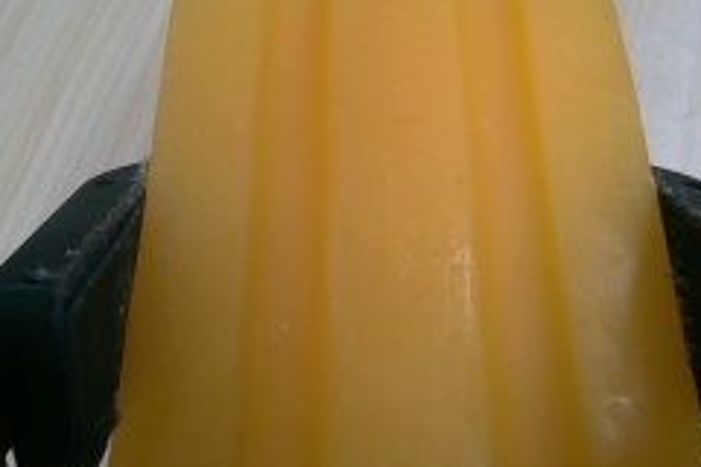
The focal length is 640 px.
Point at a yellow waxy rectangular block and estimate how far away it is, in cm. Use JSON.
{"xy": [407, 351], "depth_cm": 7.4}
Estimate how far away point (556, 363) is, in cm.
7.3
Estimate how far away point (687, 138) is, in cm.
20.5
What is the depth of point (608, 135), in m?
0.084
